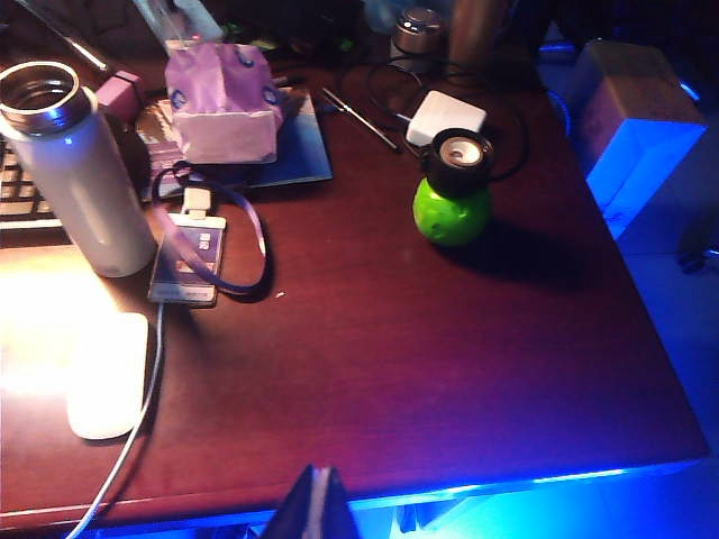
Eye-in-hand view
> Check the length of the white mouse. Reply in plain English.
Measured along its longest side, the white mouse is about 0.112 m.
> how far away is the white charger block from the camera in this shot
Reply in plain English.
The estimated depth of the white charger block from the camera is 0.632 m.
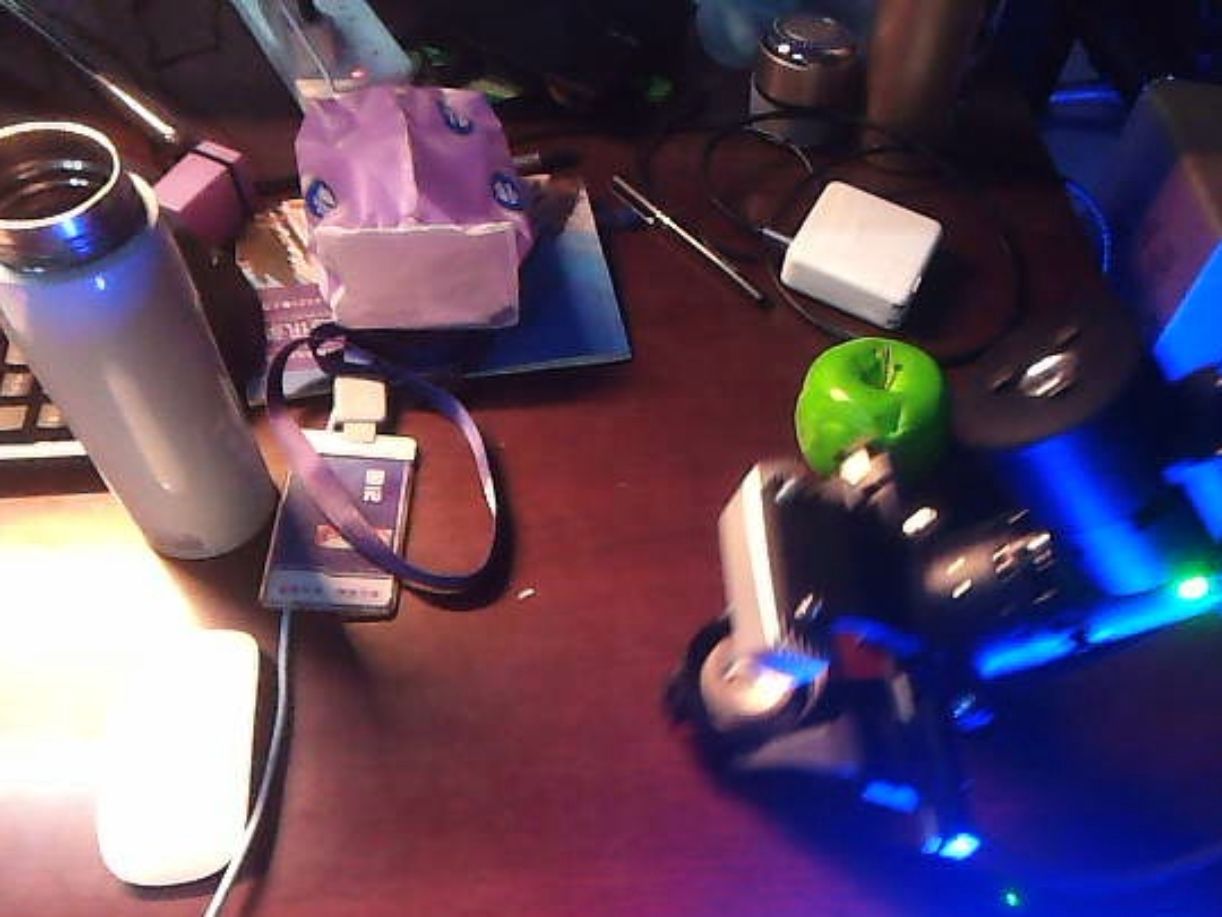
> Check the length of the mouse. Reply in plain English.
Measured along its longest side, the mouse is about 0.113 m.
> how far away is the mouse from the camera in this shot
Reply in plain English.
The estimated depth of the mouse from the camera is 0.436 m.
